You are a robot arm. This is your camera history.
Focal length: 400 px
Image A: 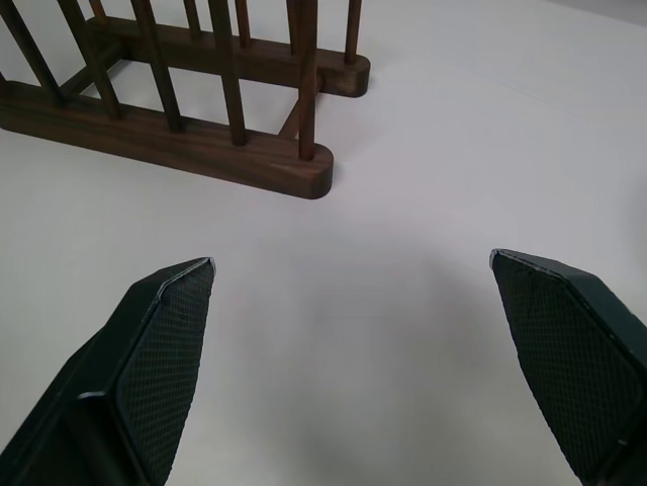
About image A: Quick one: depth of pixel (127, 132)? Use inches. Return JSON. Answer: {"estimate_in": 8.8}
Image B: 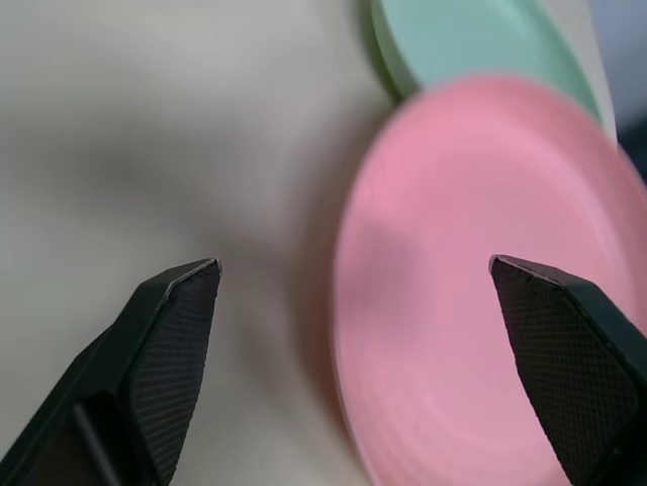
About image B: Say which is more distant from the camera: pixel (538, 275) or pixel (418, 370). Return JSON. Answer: {"estimate": "pixel (418, 370)"}
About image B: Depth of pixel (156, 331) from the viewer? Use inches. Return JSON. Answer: {"estimate_in": 2.6}
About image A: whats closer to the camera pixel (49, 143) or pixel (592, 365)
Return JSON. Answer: {"estimate": "pixel (592, 365)"}
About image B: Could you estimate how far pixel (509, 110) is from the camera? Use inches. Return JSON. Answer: {"estimate_in": 8.0}
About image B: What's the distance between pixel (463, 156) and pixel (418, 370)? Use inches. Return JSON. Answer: {"estimate_in": 4.1}
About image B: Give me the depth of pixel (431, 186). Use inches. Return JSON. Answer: {"estimate_in": 7.0}
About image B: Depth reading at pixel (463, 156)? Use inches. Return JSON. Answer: {"estimate_in": 7.6}
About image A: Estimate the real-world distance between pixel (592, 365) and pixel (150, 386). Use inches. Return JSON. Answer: {"estimate_in": 2.9}
